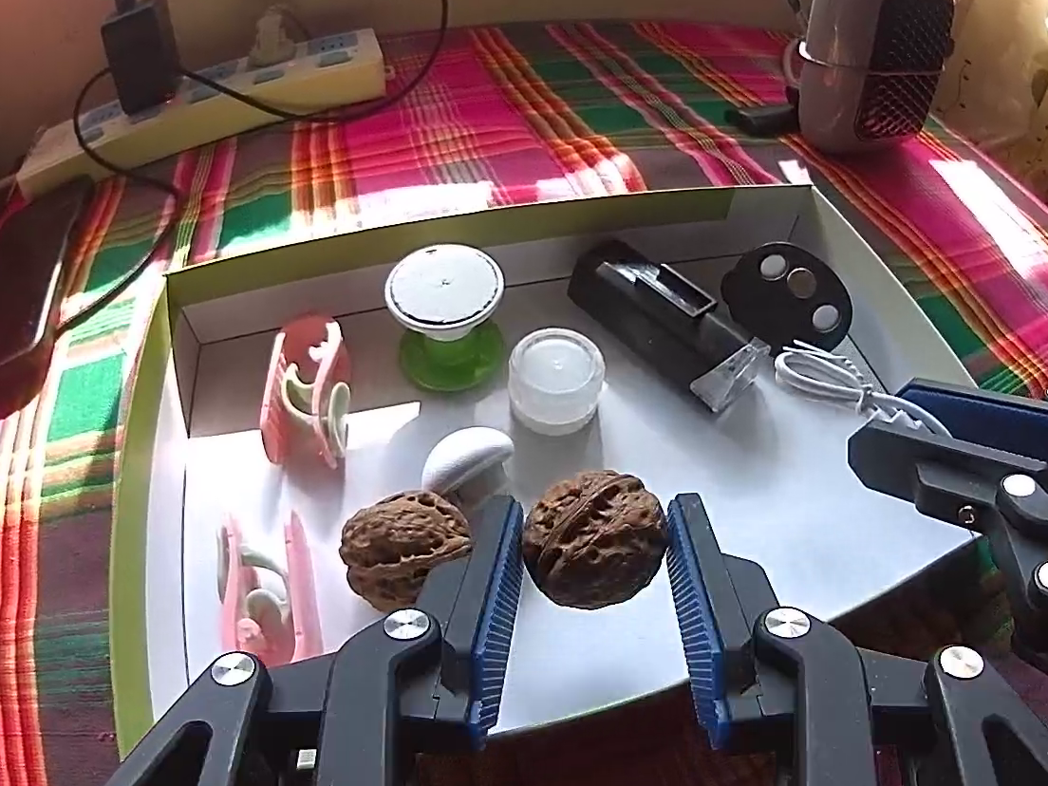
How wide does the hand have to open to take the small white round jar @ (557, 377)?
A: 5.5 centimeters
B: 3.9 centimeters
C: 2.7 centimeters
D: 7.9 centimeters
C

Can you measure the small white mushroom-shaped knob @ (467, 459) to the white-topped green suction stand @ (446, 315)?
A: 4.1 centimeters
B: 2.1 centimeters
A

Which of the small white mushroom-shaped knob @ (467, 459) or the small white round jar @ (557, 377) is the shorter distance from the camera?
A: the small white round jar
B: the small white mushroom-shaped knob
B

